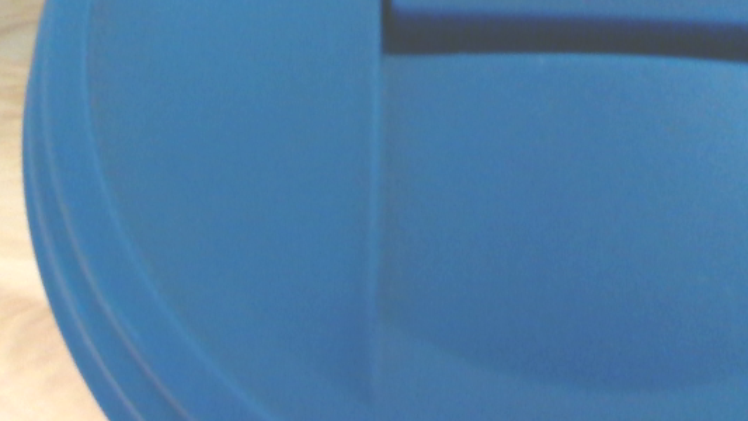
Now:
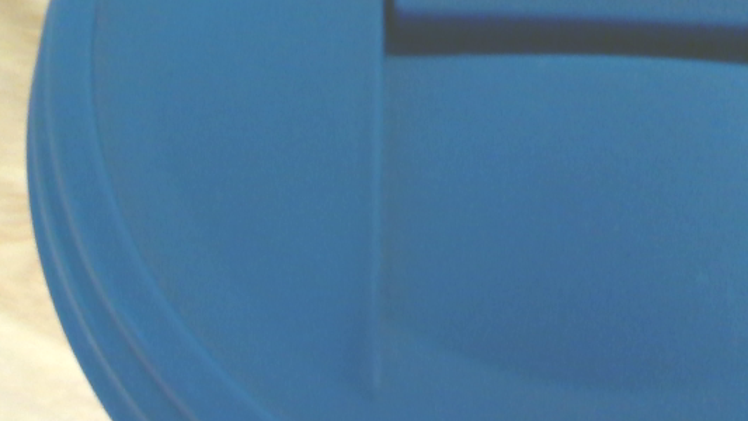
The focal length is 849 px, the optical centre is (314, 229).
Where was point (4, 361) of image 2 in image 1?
out of view
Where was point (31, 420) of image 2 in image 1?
out of view
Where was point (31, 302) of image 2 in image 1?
out of view
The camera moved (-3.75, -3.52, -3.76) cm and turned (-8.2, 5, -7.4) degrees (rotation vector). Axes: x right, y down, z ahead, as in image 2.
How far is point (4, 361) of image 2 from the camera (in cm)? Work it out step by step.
In image 1: out of view, so can't triangulate
Depth by eye: about 35.5 cm
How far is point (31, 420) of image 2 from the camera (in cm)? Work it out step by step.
In image 1: out of view, so can't triangulate
Depth by eye: about 35.2 cm
